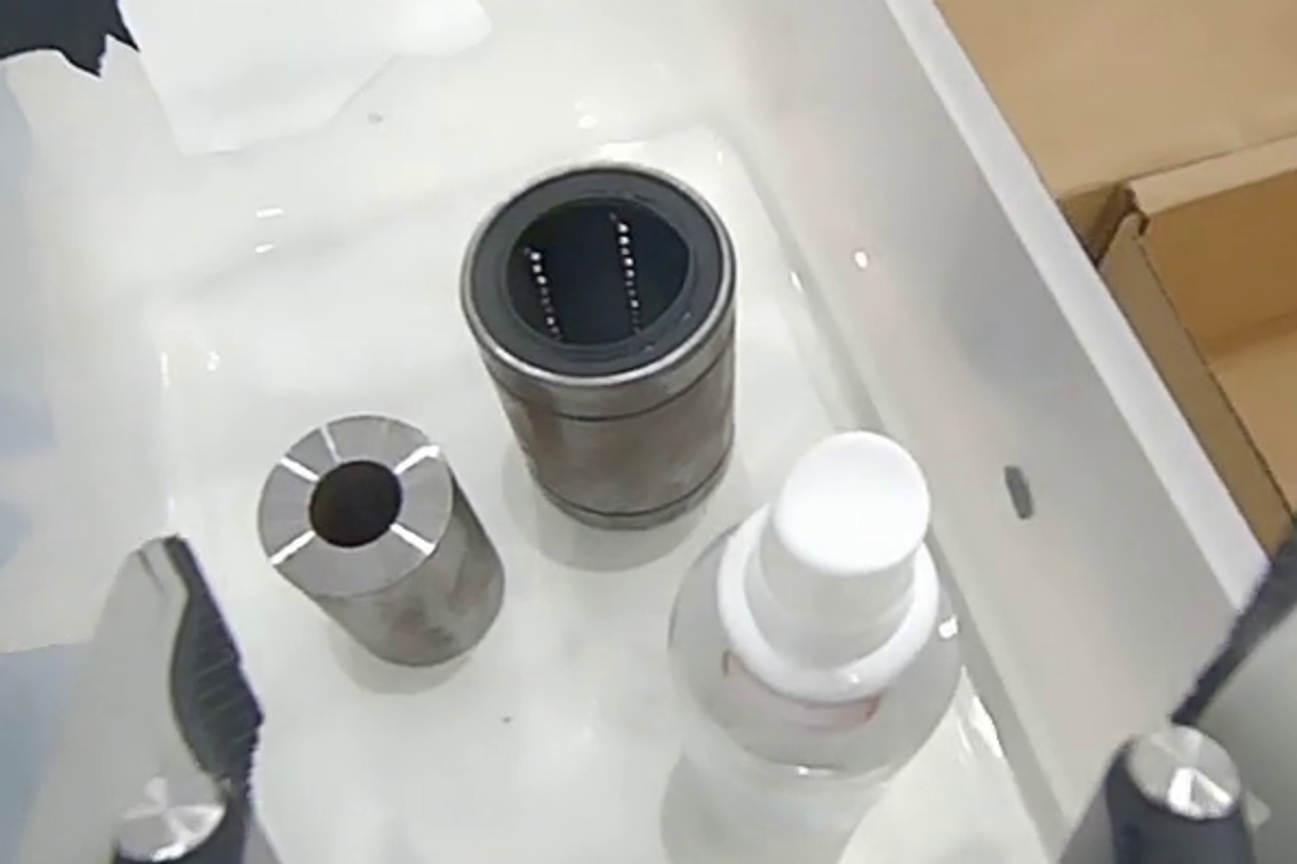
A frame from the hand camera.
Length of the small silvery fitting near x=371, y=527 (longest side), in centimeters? About 5.6 centimeters
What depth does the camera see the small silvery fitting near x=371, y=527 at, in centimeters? About 21.4 centimeters
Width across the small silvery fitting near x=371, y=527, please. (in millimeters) About 35 millimeters
